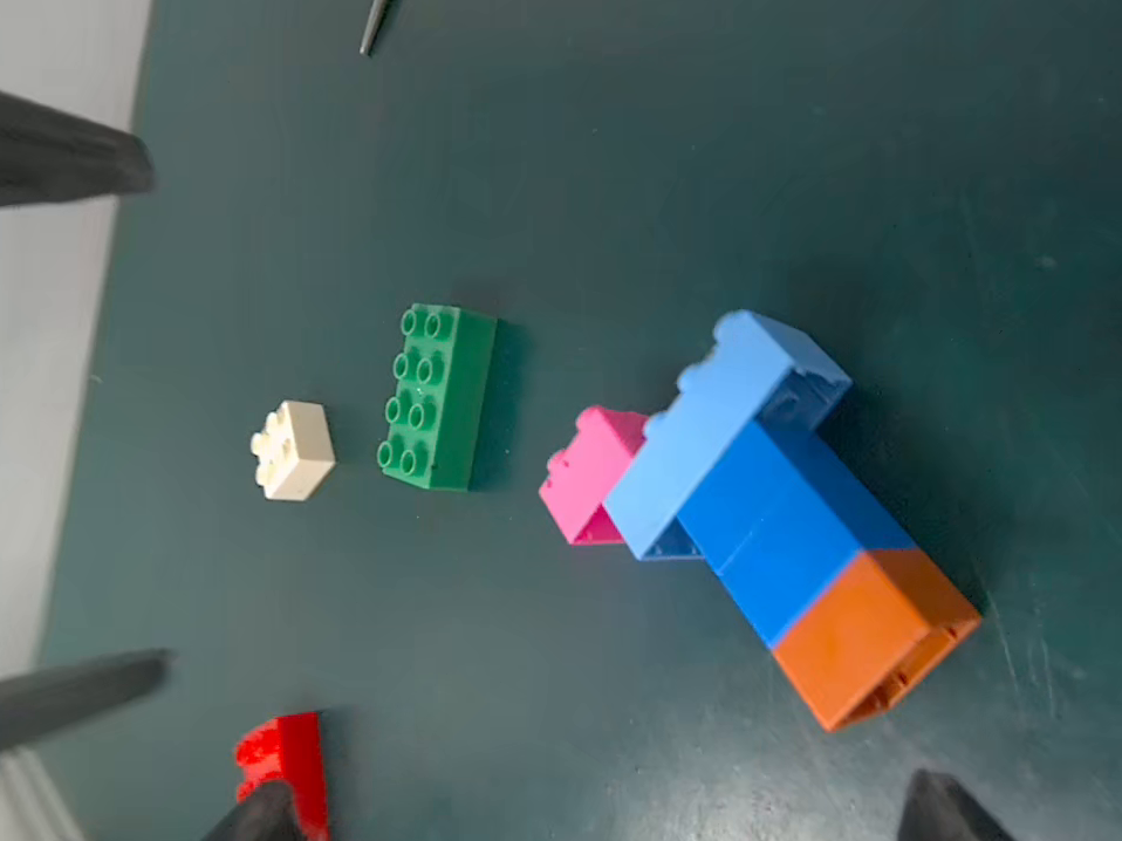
Input: Distance between the orange brick located at (888, 620) and the green brick located at (443, 361) please
Reply in plain English.
Output: A straight line from the orange brick located at (888, 620) to the green brick located at (443, 361) would be 7.2 inches long.
Input: Tell me the distance from the viewpoint to the green brick located at (443, 361). Reply in plain English.
Output: The green brick located at (443, 361) has a depth from the camera of 11.6 inches.
Input: Does the green brick located at (443, 361) have a width larger than 1.9 inches?
Output: no
